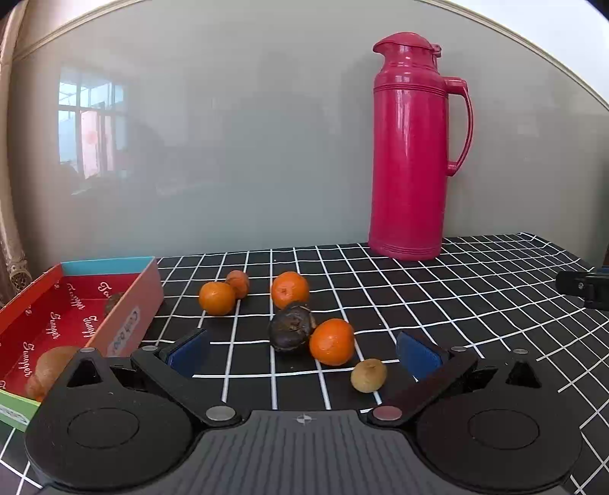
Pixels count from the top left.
<question>camera to the tall pink thermos jug distance pls</question>
<answer>15.6in</answer>
<question>In the real world, how wide is the dark wrinkled fruit @ (292,325)?</question>
<answer>1.8in</answer>
